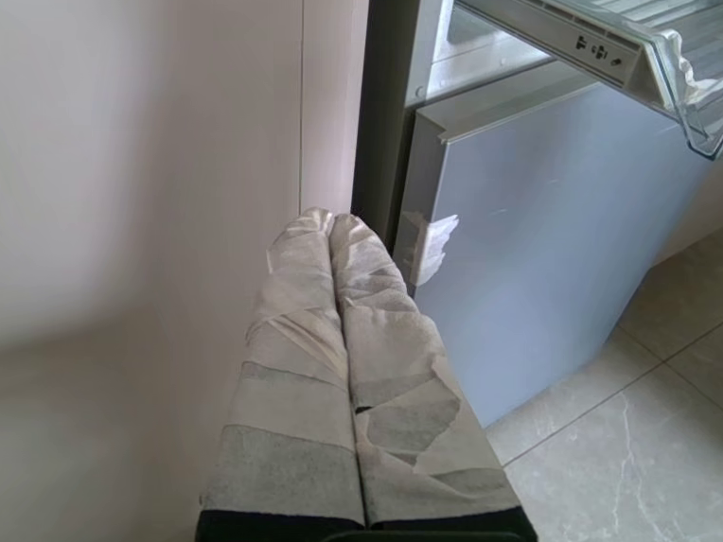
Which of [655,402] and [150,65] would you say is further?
[655,402]

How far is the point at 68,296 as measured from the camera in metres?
0.530

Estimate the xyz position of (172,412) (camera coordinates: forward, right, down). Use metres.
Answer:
(0.739, -0.233, 0.173)

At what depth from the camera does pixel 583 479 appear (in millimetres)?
1241

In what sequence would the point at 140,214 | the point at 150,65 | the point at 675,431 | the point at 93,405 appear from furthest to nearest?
the point at 675,431 → the point at 93,405 → the point at 140,214 → the point at 150,65

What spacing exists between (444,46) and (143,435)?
1.806ft

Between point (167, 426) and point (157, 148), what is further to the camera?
point (167, 426)

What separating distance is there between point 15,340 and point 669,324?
1.383 metres

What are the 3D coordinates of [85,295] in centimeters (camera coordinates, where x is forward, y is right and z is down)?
(54.2, -25.3, 2.2)

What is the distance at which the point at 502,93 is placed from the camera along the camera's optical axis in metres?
0.648

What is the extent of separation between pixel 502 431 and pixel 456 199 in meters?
0.762

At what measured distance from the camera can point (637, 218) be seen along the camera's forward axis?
99.2cm

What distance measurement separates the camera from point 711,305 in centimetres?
154.7

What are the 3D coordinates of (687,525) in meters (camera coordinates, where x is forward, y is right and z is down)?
(1.207, 0.568, 0.451)

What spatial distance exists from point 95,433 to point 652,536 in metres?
0.993

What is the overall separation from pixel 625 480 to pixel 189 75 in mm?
1131

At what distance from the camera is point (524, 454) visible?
1.257 metres

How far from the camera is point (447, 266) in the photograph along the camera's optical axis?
730mm

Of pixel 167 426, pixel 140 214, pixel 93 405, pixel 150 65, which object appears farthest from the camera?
pixel 167 426

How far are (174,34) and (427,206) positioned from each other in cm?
30.4

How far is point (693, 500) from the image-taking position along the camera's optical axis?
4.059 feet

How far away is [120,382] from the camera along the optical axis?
64.6cm

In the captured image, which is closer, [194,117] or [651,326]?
[194,117]
